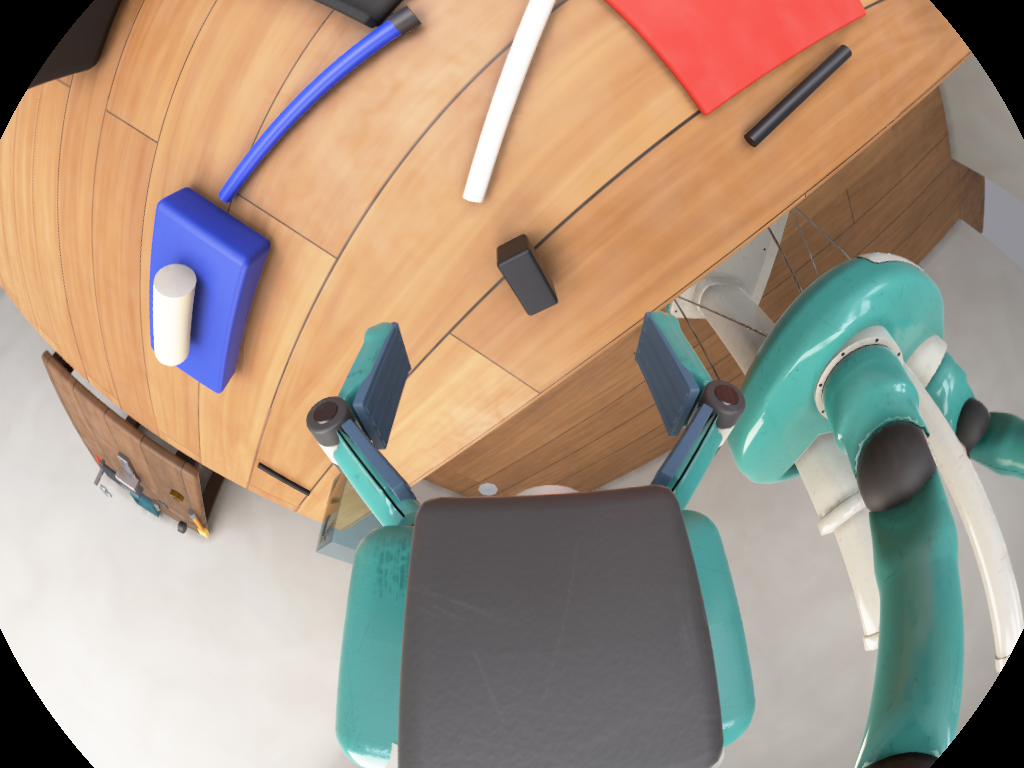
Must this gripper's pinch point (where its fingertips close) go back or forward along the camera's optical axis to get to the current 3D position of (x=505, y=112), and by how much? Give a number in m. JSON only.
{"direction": "forward", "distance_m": 0.045}

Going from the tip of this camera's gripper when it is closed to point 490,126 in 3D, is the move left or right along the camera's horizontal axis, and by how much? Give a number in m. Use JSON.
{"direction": "left", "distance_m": 0.019}

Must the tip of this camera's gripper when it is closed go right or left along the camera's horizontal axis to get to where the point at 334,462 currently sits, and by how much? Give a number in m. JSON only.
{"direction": "left", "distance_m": 0.062}

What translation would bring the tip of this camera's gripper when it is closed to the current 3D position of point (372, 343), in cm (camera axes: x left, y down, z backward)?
(5.5, 0.4, 1.9)

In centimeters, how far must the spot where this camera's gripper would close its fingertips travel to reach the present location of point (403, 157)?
19.1

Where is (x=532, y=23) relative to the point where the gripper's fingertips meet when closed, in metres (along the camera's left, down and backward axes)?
(-0.009, -0.213, 0.004)

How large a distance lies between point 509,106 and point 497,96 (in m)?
0.011

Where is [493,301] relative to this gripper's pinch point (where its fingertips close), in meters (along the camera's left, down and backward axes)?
(0.021, -0.057, -0.172)

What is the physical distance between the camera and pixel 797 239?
0.909m

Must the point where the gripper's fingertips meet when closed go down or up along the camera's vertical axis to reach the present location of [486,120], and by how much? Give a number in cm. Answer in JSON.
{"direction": "up", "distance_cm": 16.3}

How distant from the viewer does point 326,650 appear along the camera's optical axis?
39.52 inches

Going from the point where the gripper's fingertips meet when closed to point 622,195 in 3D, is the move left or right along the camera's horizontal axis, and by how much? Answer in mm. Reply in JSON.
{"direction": "right", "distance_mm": 84}

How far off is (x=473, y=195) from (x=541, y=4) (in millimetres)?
155

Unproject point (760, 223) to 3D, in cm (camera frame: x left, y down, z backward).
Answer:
(-23.6, -15.2, -24.0)

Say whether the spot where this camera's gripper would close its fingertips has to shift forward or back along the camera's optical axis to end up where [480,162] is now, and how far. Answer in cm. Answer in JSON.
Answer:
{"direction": "forward", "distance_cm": 7.1}

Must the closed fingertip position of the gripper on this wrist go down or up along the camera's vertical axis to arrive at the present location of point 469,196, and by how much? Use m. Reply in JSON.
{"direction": "up", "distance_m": 0.119}

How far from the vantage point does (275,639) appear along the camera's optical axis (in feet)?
2.892

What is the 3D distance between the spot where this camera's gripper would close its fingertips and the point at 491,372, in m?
0.236

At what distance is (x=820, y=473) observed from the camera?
0.418 m
